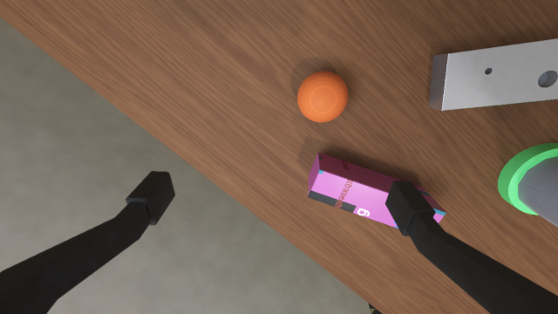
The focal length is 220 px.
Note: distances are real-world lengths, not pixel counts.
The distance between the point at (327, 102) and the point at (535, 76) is 0.206 m.
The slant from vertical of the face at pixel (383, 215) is 90°.
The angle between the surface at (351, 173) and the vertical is 0°.
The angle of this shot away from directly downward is 22°.
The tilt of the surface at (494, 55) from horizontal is 0°.
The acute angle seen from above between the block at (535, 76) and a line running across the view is 8°.
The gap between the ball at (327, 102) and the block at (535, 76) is 0.098 m.
